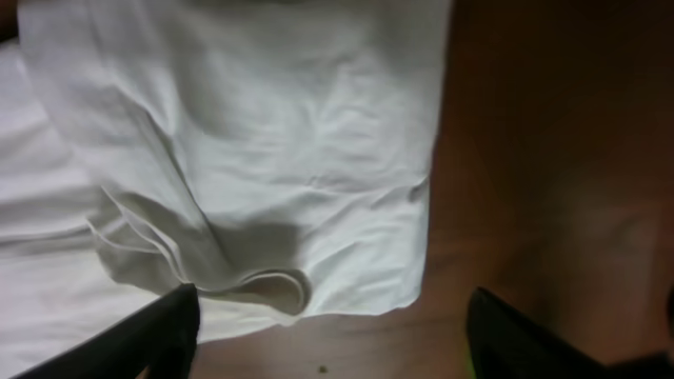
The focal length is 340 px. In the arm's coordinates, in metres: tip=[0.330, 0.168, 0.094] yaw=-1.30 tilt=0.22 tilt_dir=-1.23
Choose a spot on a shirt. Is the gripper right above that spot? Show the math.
Shirt: pixel (263, 137)
Going straight down, the gripper lands at: (298, 195)
Error right in the picture ≈ -0.015 m
Error up in the picture ≈ 0.030 m
Picture right, in the arm's axes = (cos(yaw), sin(yaw)) = (cos(-1.30), sin(-1.30)) = (0.267, -0.964)
Picture up, in the arm's axes = (-sin(yaw), cos(yaw)) = (0.964, 0.267)
Move = error right * picture right + error up * picture up = -0.015 * (0.267, -0.964) + 0.030 * (0.964, 0.267) = (0.025, 0.022) m
Target = tip + move = (0.330, 0.168) + (0.025, 0.022) = (0.355, 0.190) m
Distance to move = sqrt(0.025^2 + 0.022^2) = 0.033 m
Lined up (within 0.02 m)? 0.033 >= 0.02, so no
